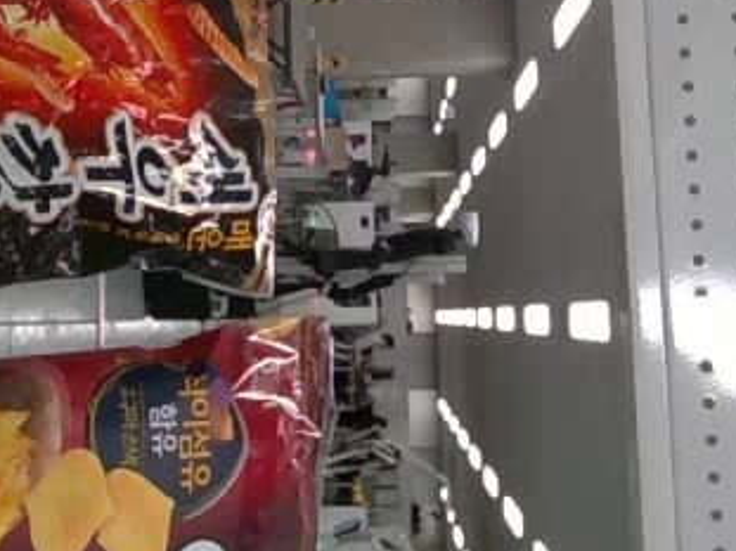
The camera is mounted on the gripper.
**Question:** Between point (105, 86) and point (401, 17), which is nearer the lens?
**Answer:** point (105, 86)

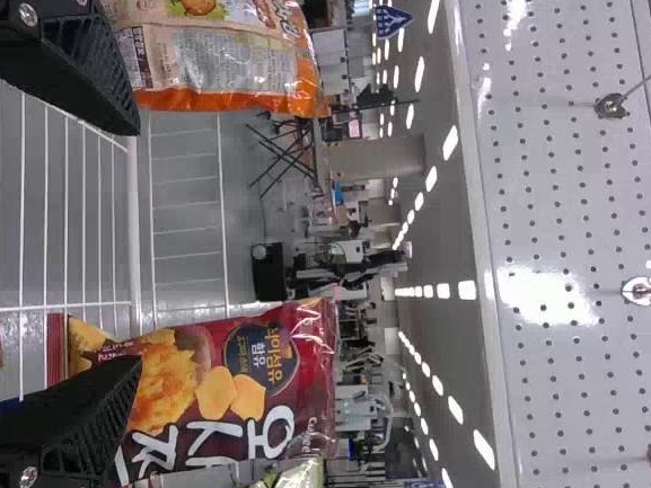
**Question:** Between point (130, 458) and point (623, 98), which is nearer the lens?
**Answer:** point (130, 458)

